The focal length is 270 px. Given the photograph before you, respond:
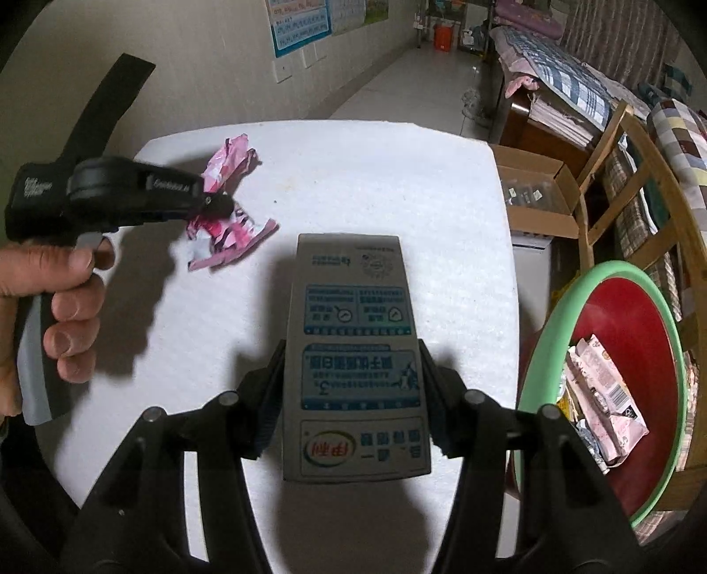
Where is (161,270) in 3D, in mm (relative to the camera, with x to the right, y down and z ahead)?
(-175, -6, 206)

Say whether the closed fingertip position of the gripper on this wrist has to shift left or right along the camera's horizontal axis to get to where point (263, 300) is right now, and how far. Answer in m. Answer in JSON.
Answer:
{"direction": "left", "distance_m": 0.064}

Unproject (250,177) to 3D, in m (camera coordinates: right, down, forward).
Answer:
(-0.102, -0.102, 0.251)

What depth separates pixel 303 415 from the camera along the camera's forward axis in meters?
0.08

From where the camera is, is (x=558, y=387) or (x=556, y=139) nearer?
(x=558, y=387)

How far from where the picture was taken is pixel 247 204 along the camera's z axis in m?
0.23

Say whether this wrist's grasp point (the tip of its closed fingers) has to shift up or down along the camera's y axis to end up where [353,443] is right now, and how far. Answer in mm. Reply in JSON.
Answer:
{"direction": "down", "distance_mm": 17}

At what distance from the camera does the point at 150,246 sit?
0.22 m

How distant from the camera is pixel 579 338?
0.24 m

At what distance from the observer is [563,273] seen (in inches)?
26.07

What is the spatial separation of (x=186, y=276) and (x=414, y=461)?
214mm

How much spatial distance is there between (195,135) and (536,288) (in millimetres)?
869

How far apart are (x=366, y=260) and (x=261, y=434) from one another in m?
0.08

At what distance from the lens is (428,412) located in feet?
0.28

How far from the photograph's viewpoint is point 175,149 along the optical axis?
0.995ft

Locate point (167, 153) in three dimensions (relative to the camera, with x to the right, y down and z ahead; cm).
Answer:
(-27.0, -18.2, 30.2)

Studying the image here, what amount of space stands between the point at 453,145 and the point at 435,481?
31.0cm

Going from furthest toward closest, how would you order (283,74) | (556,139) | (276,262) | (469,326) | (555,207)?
(283,74), (555,207), (556,139), (276,262), (469,326)

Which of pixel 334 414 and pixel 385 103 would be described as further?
pixel 385 103

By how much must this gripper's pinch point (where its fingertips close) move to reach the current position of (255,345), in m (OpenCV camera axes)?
(-0.066, 0.010, 0.044)

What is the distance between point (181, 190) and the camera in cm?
10.7

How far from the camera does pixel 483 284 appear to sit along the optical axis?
18.6cm

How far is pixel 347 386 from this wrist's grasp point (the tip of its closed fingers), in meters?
0.04

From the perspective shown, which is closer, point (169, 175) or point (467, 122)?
point (169, 175)

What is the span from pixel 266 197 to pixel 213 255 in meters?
0.08

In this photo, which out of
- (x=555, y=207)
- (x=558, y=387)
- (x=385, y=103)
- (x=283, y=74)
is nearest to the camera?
(x=558, y=387)

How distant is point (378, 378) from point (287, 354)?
33mm
